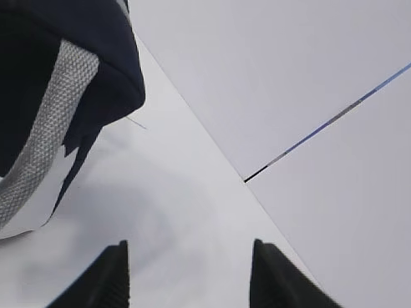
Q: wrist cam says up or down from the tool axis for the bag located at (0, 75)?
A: up
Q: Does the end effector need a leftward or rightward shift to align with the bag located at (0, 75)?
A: left
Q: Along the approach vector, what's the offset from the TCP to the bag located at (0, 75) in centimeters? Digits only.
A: 9.1
